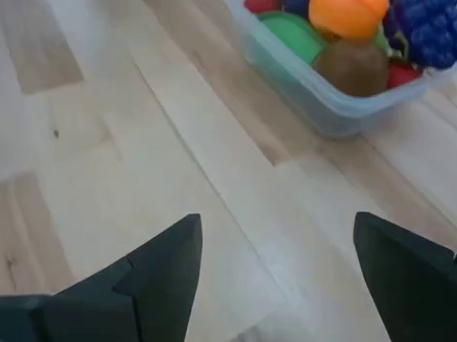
How far does the hand have to reach forward to get level with the red strawberry at pixel <270, 1>?
Options: 339 millimeters | 207 millimeters
Answer: 207 millimeters
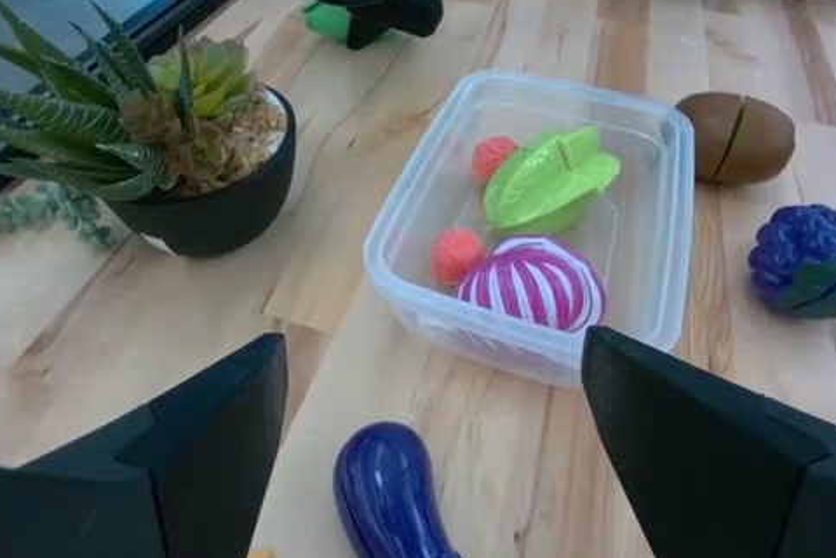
How far does the hand have to reach forward to get level with the plant pot at pixel <202, 225>?
Options: 221 millimeters | 152 millimeters
Answer: 152 millimeters
